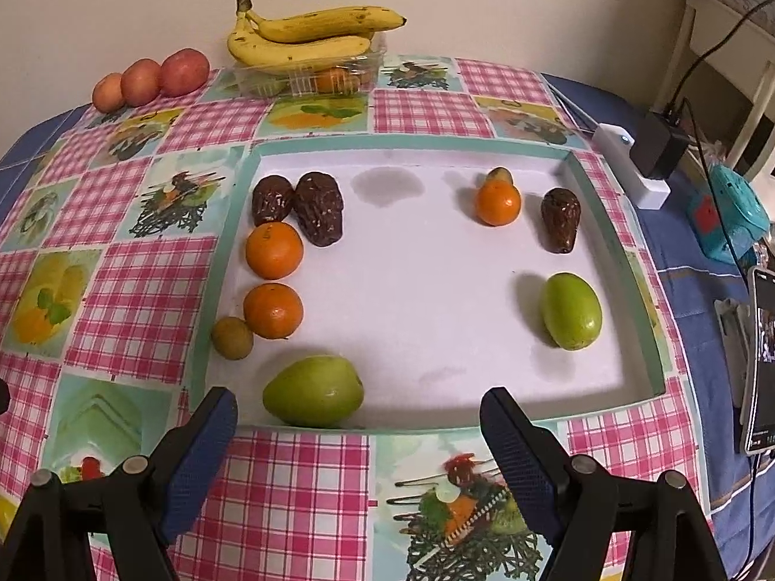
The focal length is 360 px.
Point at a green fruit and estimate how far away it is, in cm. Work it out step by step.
Position in the image: (313, 390)
Edge pixels: (313, 355), (313, 427)
Size in pixels = 427 - 355 = 72 px
Physical size ~ 3.7 cm
Depth = focal length * physical size / size in pixels = 360 * 3.7 / 72 = 18.5 cm
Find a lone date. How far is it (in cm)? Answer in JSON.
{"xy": [560, 227], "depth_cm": 23.5}
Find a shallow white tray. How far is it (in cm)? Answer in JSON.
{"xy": [615, 268], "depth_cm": 22.2}
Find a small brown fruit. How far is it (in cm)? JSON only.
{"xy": [232, 338], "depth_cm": 20.2}
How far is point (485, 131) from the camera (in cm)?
32.3
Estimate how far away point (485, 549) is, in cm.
15.1
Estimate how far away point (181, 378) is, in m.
0.21
